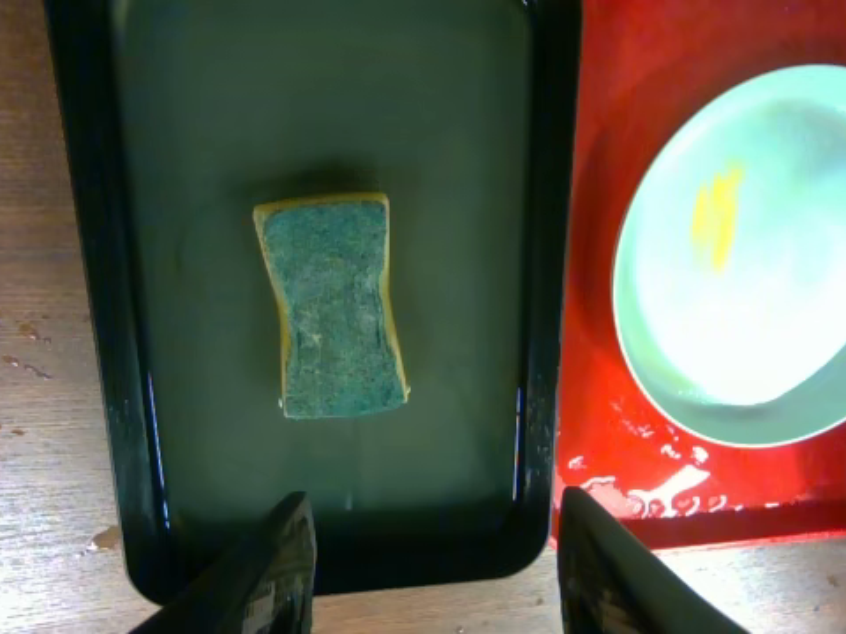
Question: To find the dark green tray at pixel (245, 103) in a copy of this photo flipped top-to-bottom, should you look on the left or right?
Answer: left

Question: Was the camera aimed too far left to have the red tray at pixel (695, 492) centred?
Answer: yes

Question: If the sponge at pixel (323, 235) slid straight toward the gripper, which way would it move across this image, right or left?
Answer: right

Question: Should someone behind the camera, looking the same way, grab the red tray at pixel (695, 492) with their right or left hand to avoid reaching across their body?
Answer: right

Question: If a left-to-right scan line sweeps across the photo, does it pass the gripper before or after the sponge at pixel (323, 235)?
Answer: after

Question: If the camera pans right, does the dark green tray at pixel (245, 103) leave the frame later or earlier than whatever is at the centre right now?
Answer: earlier

